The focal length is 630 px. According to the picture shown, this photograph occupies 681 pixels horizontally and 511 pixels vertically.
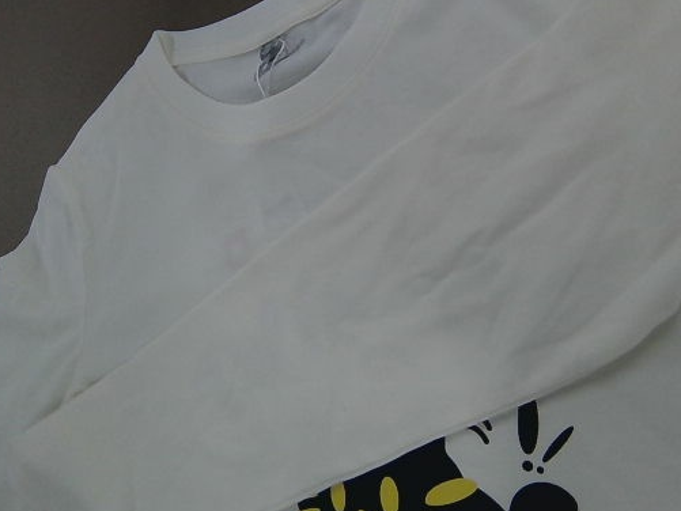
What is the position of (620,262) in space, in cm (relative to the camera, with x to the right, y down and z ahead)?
(12.8, 0.3, 29.0)

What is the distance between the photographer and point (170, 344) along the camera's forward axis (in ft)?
1.347

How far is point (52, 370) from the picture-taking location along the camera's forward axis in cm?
45.9

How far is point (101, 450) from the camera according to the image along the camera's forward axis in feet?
1.399

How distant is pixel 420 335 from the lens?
0.332 meters

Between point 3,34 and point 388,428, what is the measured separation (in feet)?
1.484

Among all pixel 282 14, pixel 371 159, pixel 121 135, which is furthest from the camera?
pixel 121 135

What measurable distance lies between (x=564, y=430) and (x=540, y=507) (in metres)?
0.039

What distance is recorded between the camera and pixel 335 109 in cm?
36.8

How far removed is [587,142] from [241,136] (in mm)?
207

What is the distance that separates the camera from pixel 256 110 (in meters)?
0.394

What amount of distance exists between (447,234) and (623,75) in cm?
11.3

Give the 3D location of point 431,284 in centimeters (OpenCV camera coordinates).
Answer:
(4.8, 1.5, 33.2)

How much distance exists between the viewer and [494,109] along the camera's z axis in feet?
1.066

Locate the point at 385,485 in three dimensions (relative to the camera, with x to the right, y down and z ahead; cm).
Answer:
(2.4, 12.2, 33.7)

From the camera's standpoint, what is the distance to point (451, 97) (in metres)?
0.336

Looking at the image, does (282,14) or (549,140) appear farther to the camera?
(282,14)

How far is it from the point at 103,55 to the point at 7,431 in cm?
29.3

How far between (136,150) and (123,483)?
0.225 meters

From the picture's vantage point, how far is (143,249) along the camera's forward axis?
16.85 inches

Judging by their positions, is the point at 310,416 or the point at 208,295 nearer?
the point at 310,416

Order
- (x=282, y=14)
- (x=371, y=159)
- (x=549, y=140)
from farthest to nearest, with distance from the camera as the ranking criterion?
(x=282, y=14)
(x=371, y=159)
(x=549, y=140)

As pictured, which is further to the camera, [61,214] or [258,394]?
[61,214]
